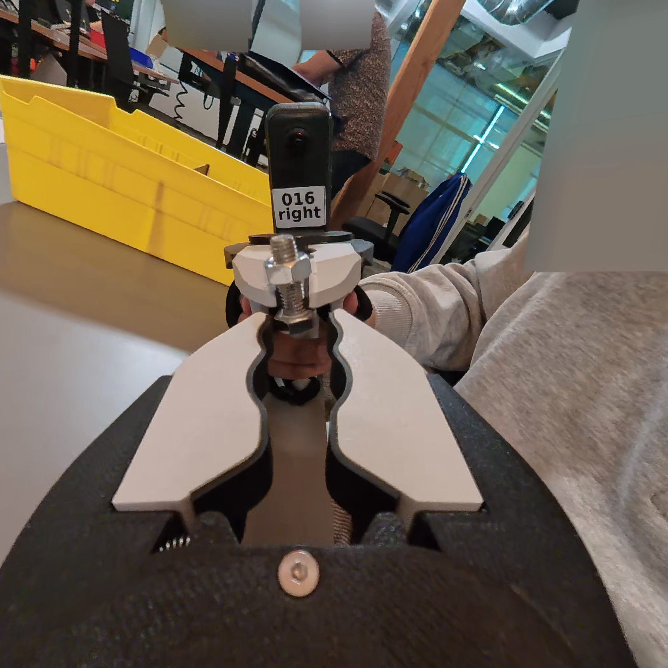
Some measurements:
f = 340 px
I need to know if the spot at <617, 333> is closer than 56 cm to the camera. (yes/no) -> Yes.
Looking at this photo, would you say the spot at <287, 503> is nearer to the camera than the hex nut @ <288, 272>? (yes/no) -> No.
How much greater is the camera distance to the grey sweatshirt @ <560, 373> than to the steel bolt @ <291, 300>, in centimetres? -> The difference in camera distance, the grey sweatshirt @ <560, 373> minus the steel bolt @ <291, 300>, is 11.2 cm.
The grey table @ <6, 373> vs the yellow bin @ <108, 178>: is the first one farther from the camera? (yes/no) -> No.
In terms of distance from the camera, does the spot at <395, 369> exceed the spot at <591, 468>? (yes/no) -> No.
